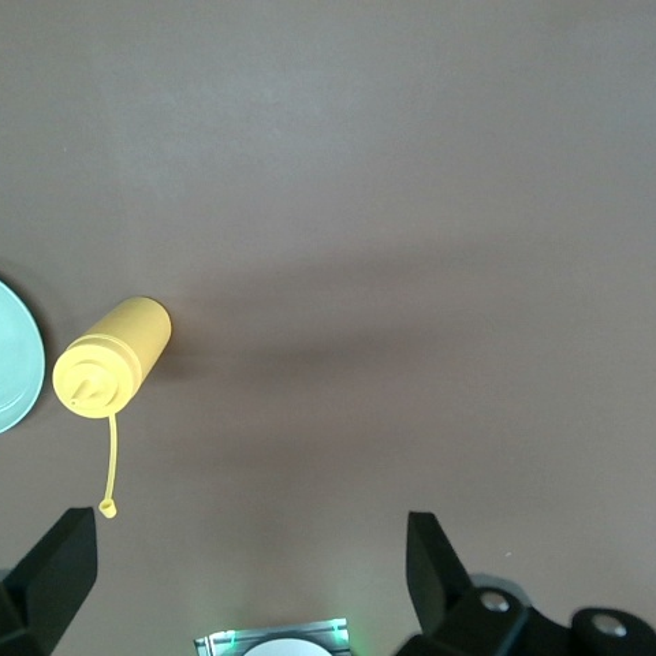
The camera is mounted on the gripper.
**Work out how the tool tip must move in its own frame to touch the yellow squeeze bottle.
a. right: 0.130 m, up: 0.003 m, forward: 0.238 m b. left: 0.130 m, up: 0.003 m, forward: 0.238 m**
b

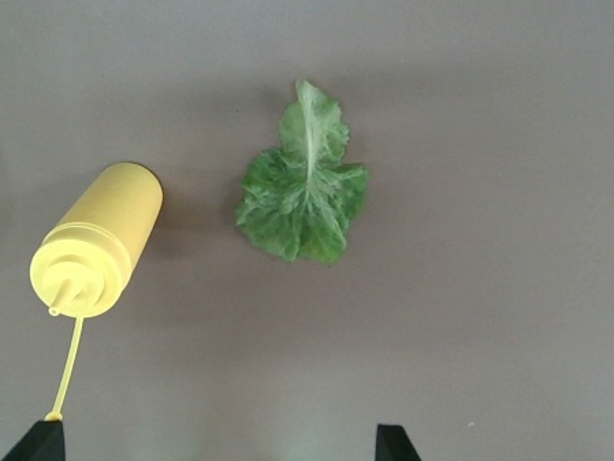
**Work out how the tool tip must move in its own frame to touch the bottle.
a. left: 0.101 m, down: 0.024 m, forward: 0.179 m b. right: 0.101 m, down: 0.024 m, forward: 0.179 m c. left: 0.101 m, up: 0.024 m, forward: 0.179 m d. right: 0.101 m, up: 0.024 m, forward: 0.179 m**
c

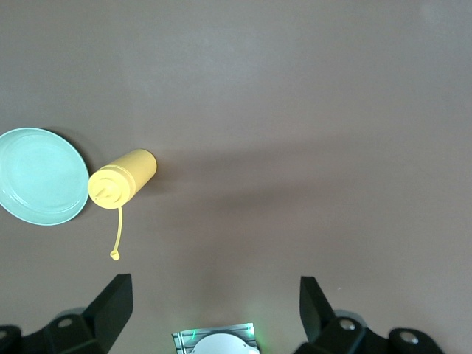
**Work out how the tool tip must move in its own frame to touch the yellow squeeze bottle.
a. left: 0.163 m, up: 0.023 m, forward: 0.252 m b. right: 0.163 m, up: 0.023 m, forward: 0.252 m c. left: 0.163 m, down: 0.023 m, forward: 0.252 m d. right: 0.163 m, down: 0.023 m, forward: 0.252 m**
a

